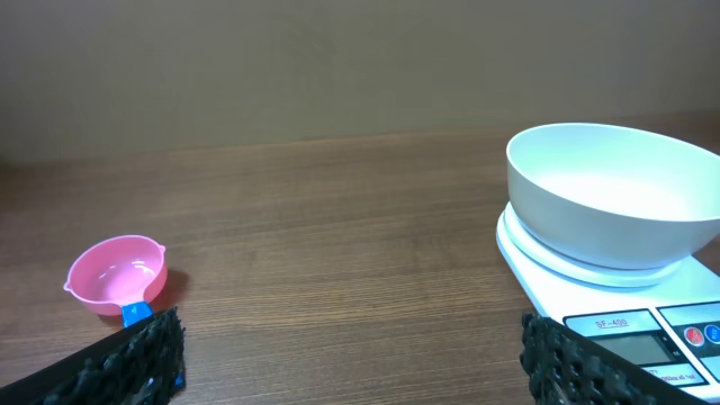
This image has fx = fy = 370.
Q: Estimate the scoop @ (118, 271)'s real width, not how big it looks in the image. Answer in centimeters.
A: 7.7 centimeters
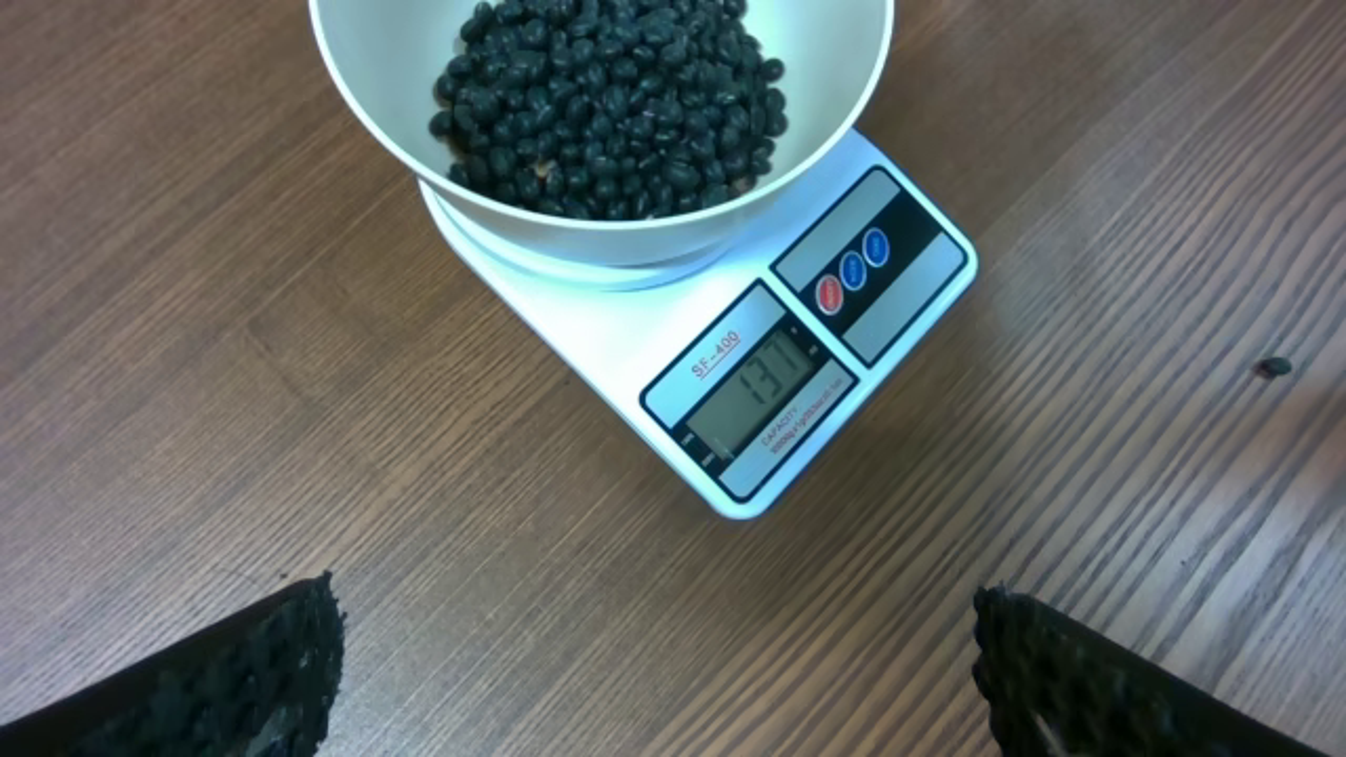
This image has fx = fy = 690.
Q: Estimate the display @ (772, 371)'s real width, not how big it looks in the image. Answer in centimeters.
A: 2.1 centimeters
